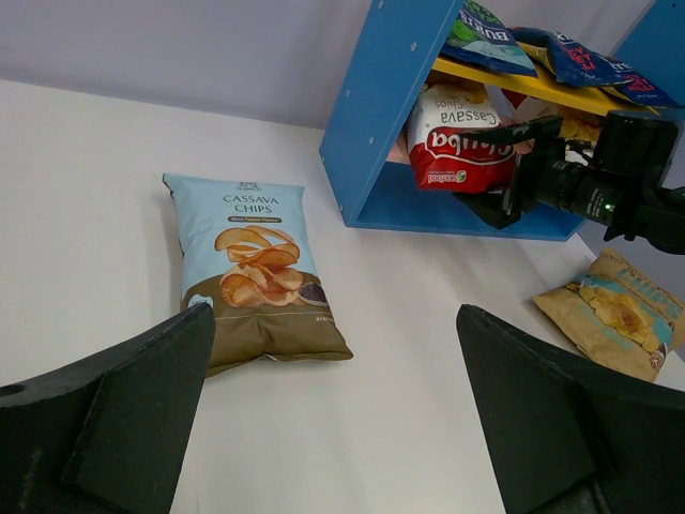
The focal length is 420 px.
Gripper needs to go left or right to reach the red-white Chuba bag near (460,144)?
right
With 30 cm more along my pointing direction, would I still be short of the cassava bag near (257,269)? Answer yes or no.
No.
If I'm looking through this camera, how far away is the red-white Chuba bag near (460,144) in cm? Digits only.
52.7
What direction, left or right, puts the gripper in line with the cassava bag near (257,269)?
left
